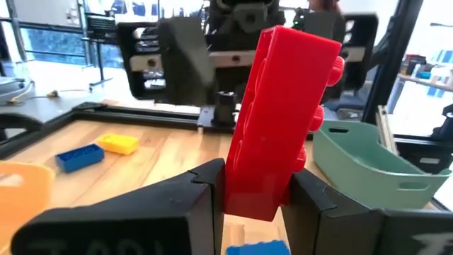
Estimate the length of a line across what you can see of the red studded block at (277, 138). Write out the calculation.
True span ~ 7.1 cm
Endpoints: (256, 218), (306, 33)
Span in the image = sqrt((306 - 256)**2 + (218 - 33)**2) = 192 px
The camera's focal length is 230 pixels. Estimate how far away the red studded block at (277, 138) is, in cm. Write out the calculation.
Depth = focal length * true span / span in the image = 230 * 7.1 / 192 = 8.5 cm
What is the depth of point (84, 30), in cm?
352.3
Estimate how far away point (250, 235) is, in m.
0.28
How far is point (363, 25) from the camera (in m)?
0.16
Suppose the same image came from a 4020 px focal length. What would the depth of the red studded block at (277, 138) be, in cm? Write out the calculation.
Depth = focal length * true span / span in the image = 4020 * 7.1 / 192 = 148.7 cm
